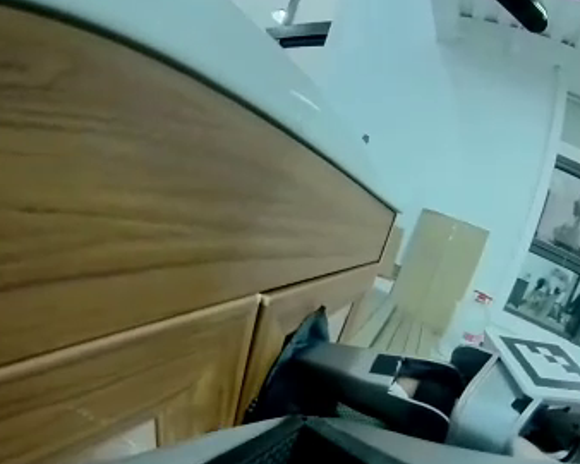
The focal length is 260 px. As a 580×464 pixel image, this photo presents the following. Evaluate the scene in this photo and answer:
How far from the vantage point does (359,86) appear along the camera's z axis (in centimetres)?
254.0

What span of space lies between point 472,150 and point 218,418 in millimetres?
2625

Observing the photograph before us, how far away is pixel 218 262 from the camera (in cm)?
9.9

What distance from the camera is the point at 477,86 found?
6.472 feet

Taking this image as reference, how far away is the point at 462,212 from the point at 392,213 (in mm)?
2165

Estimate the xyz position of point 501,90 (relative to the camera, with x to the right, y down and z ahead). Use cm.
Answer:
(184.2, -137.5, 186.7)

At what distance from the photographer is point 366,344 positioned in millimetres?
1096

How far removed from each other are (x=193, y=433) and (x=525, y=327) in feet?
9.07

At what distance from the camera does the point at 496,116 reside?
189.4cm

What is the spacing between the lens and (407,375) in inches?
4.66

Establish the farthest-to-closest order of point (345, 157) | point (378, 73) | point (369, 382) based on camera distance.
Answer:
point (378, 73) > point (345, 157) > point (369, 382)

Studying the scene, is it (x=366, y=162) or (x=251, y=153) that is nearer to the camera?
(x=251, y=153)

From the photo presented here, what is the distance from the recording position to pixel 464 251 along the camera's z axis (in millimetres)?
1972

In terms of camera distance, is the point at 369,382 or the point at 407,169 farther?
the point at 407,169

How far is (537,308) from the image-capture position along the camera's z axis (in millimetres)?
1748

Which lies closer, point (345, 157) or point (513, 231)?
point (345, 157)

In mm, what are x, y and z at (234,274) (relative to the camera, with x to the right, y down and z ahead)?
(-24, 18, 109)

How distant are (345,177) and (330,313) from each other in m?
0.13

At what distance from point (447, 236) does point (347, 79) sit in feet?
6.13

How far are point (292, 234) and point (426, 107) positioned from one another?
8.824 ft

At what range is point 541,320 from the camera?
5.619 ft

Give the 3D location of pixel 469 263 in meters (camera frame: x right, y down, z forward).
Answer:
(1.536, 0.215, 1.941)

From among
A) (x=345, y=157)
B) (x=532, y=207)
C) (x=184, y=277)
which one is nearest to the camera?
(x=184, y=277)
